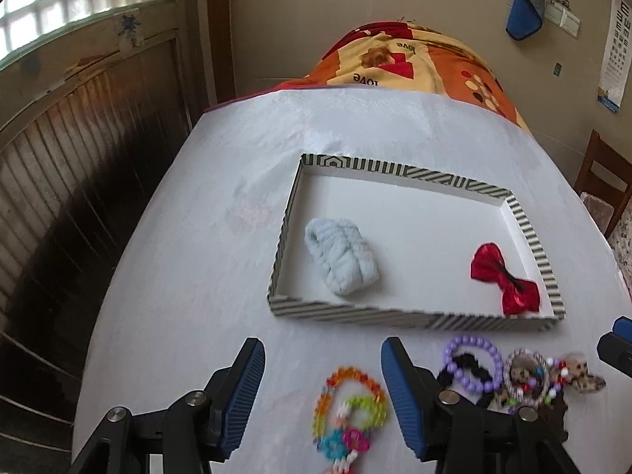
(1) Would you say the blue scrunchie near (342, 262) is wider than 0.09 metres?
Options: No | Yes
Solution: No
(2) Measure the blue scrunchie near (342, 262) for me, longest side.
Options: 0.020 metres | 0.079 metres | 0.155 metres | 0.040 metres
Solution: 0.079 metres
(3) Guess how far the bench near (178, 331) is from the lens.
Options: 0.425 metres | 0.136 metres | 0.750 metres | 0.240 metres
Solution: 0.240 metres
